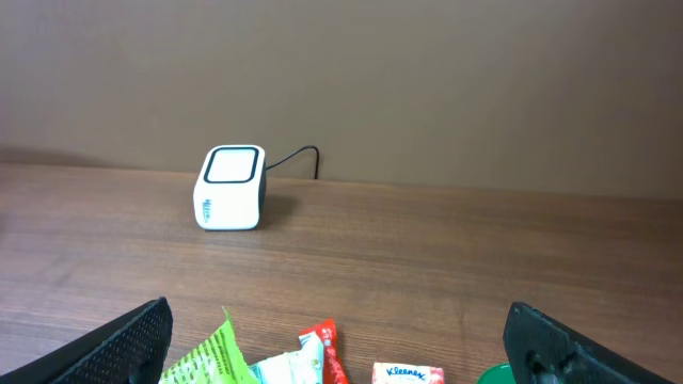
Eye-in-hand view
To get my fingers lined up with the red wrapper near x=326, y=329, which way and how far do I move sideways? It comes to 12 mm left.
